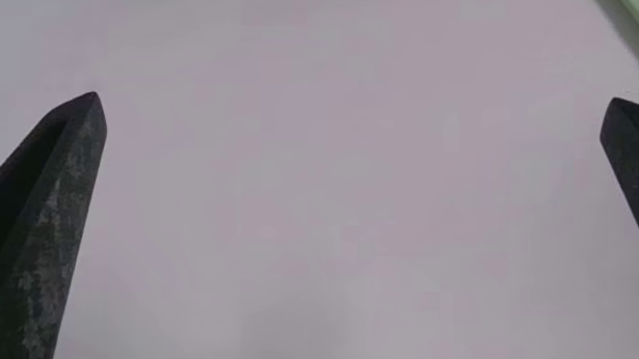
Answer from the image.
Prompt: Is distance camera to pixel (186, 182) smaller than 80 cm?
Response: yes

Prompt: At what distance from the camera does pixel (139, 286) appear (centimetres)?
Response: about 36.4 cm

Prompt: camera to pixel (44, 215) distance pls
(in centimetres)
Response: about 9.1 cm

Prompt: At what distance from the camera does pixel (222, 53) appear (centimetres)?
Response: about 41.0 cm

Prompt: Report the depth value at pixel (48, 237). (in centimetres)
Response: about 9.3 cm

Prompt: I need to know which of pixel (168, 65) and pixel (433, 260) is farther from the camera.
Response: pixel (168, 65)

Prompt: Calculate the distance from pixel (168, 65) to pixel (139, 286). (in centimetres)
Response: about 14.0 cm

